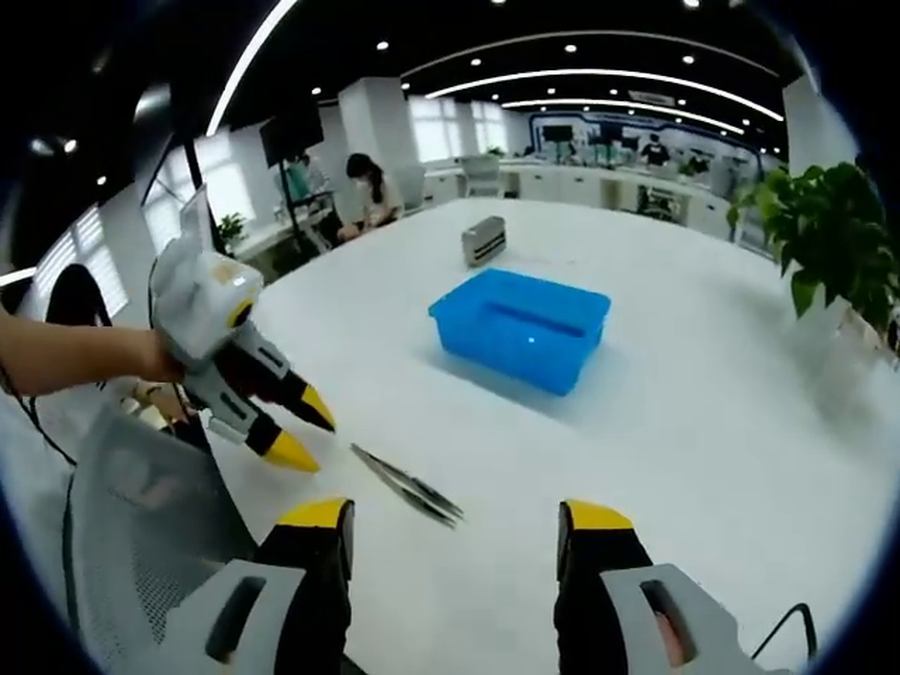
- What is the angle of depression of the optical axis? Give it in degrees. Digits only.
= 35
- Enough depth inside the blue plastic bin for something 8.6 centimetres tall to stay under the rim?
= no
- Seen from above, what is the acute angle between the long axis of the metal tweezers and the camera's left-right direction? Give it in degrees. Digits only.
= 39
